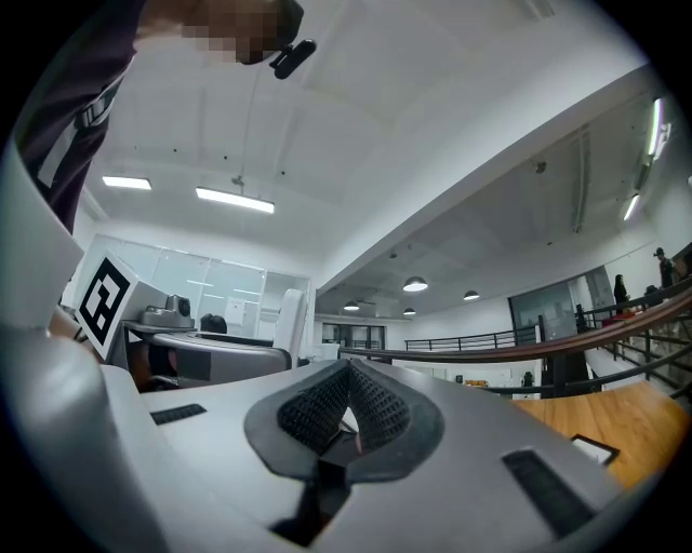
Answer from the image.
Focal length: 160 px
Where along the depth axis is the surface at (252, 264), counting from the camera (m)? Answer in JSON. Answer: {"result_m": 3.54}
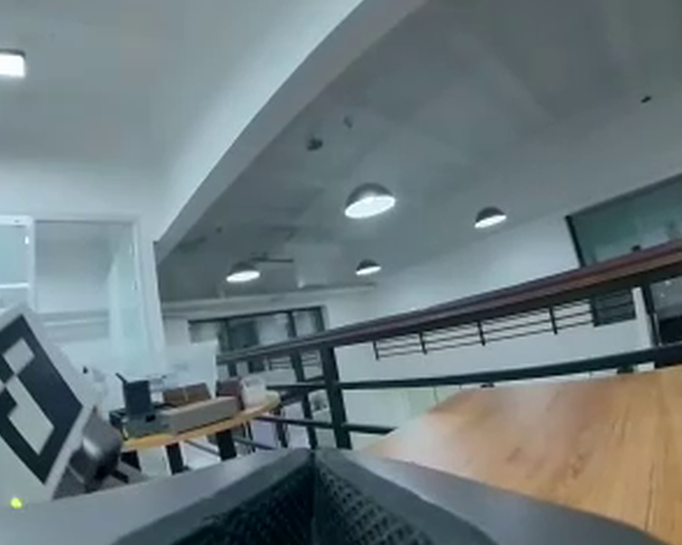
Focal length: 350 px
Where along the depth axis is the surface at (31, 107), counting from the camera (m)? Answer in JSON. Answer: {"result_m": 2.73}
